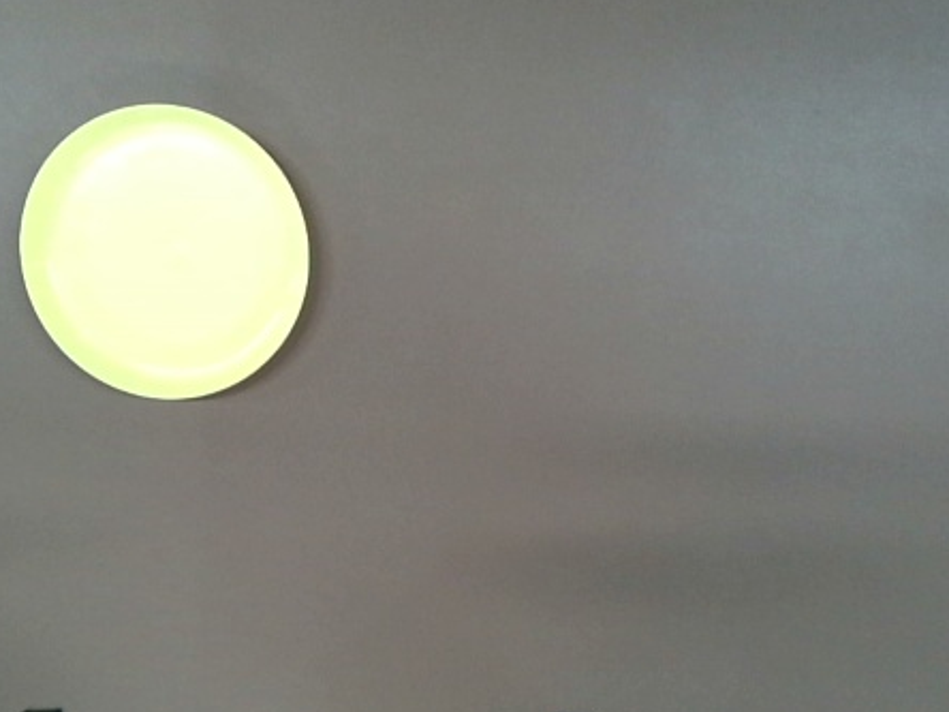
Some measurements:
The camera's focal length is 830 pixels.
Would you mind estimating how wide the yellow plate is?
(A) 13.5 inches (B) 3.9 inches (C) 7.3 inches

C

